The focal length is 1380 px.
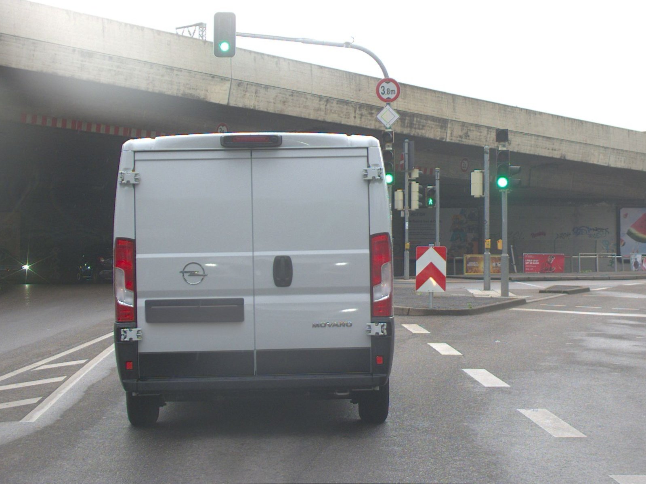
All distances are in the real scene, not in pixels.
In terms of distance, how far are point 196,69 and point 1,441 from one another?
29849 mm

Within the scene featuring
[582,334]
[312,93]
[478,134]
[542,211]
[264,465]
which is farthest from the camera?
[542,211]

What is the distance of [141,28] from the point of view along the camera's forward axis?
37562 mm

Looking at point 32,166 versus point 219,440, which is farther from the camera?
point 32,166

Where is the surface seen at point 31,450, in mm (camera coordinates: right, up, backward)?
(-2012, -1428, -9574)

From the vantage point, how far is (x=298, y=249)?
9673mm

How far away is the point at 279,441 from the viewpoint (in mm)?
9864

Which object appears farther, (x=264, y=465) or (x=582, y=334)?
(x=582, y=334)

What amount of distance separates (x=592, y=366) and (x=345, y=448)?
19.9 ft

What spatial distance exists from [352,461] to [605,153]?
50.2 metres

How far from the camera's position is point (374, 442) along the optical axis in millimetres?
9666

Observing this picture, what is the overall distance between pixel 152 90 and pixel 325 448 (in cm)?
3042

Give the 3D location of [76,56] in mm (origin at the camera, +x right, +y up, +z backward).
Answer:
(-6364, 4752, -35767)

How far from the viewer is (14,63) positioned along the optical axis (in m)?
34.3

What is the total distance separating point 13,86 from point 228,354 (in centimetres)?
2913

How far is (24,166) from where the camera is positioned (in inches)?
2235

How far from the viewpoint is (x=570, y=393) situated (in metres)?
12.7

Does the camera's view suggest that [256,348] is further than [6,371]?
No

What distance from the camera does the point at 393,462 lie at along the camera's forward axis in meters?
9.27

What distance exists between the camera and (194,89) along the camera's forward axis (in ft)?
128

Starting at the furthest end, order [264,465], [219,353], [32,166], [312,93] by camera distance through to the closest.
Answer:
[32,166] > [312,93] > [219,353] > [264,465]

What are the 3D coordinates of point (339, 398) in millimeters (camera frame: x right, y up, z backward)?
(125, -1168, -10365)

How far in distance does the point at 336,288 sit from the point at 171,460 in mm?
1637
